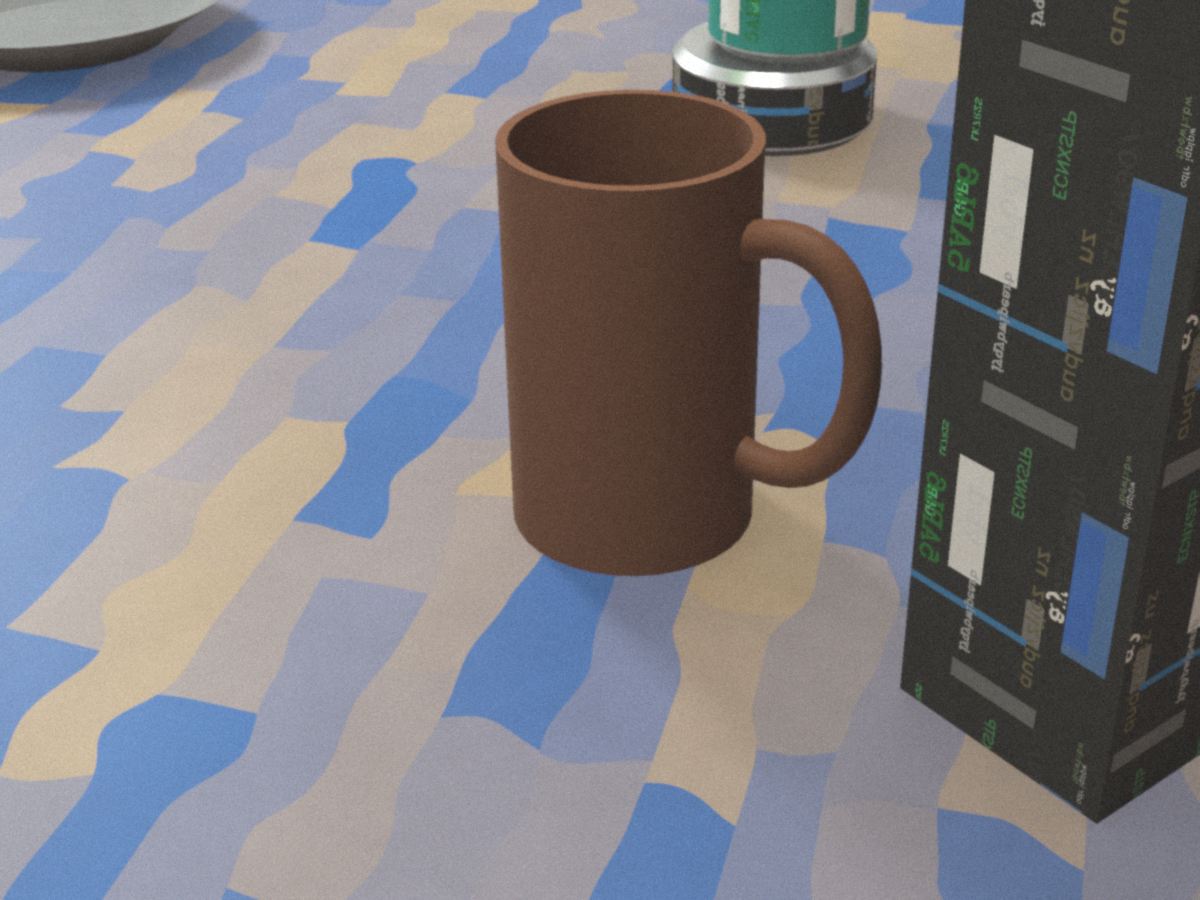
which farther the spot at pixel <563, 92> vs the mug located at <652, 329>: The spot at pixel <563, 92>
the spot at pixel <583, 543> camera range: 47 cm
depth at the spot at pixel <992, 293>: 36 cm
viewer distance to the spot at pixel <523, 284>: 44 cm
farther from viewpoint the spot at pixel <1181, 607> vs the spot at pixel <839, 671>: The spot at pixel <839, 671>
